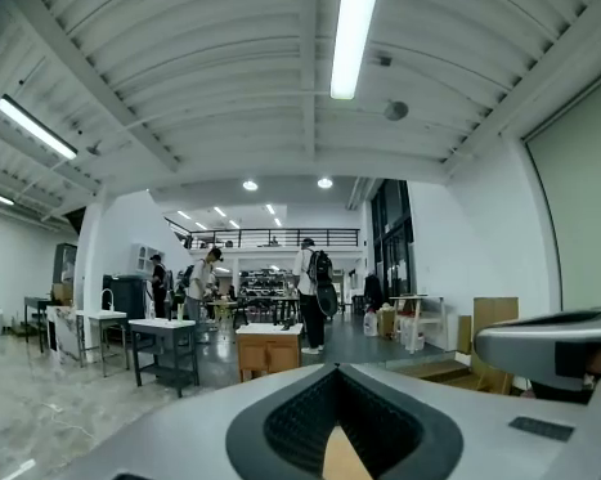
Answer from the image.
In this picture, how far from the camera is the surface at [354, 224]? Use m. Number only. -> 6.12
What is the true 3D distance from the surface at [452, 158] to the surface at [354, 224]? Use m. Number only. -> 4.05
Distance, the surface at [272, 149] to the surface at [508, 230]? Use m. Number only. -> 2.88
Say which is more distant from the camera: the surface at [205, 113] or the surface at [366, 140]. -> surface at [366, 140]
Depth reading at the surface at [508, 230]? Use m. Number only. -> 1.30
Is the surface at [386, 312] at less than 1 m from the camera? Write 1 for yes and 0 for no. -> 0
how far is the surface at [366, 140] from the surface at [386, 312] in real life
Use m. Number only. -> 2.77
Along the viewing direction, how far away is the surface at [452, 158]? Use m. Number only. -> 2.13
